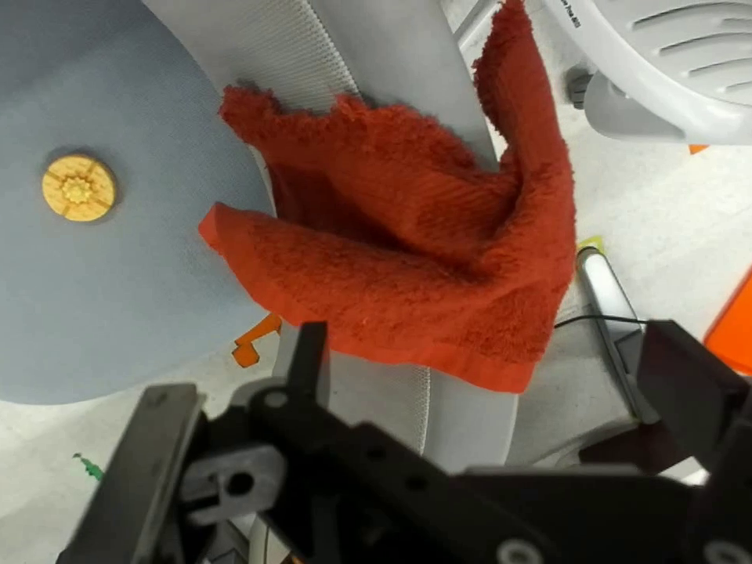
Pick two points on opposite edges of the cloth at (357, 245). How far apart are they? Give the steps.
Actual span ≈ 16.0 cm
Endpoints: (240, 282), (572, 178)
Span in the image = √((572 - 240)² + (282 - 178)²) = 348 px
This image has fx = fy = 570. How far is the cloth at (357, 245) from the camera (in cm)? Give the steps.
Depth = focal length × actual span / span in the image = 570 × 16.0 / 348 = 26.2 cm
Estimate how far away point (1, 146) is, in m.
0.620
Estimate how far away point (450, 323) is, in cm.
25.7
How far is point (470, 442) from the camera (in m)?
0.317
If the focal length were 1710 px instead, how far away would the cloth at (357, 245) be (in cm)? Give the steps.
Depth = focal length × actual span / span in the image = 1710 × 16.0 / 348 = 78.6 cm
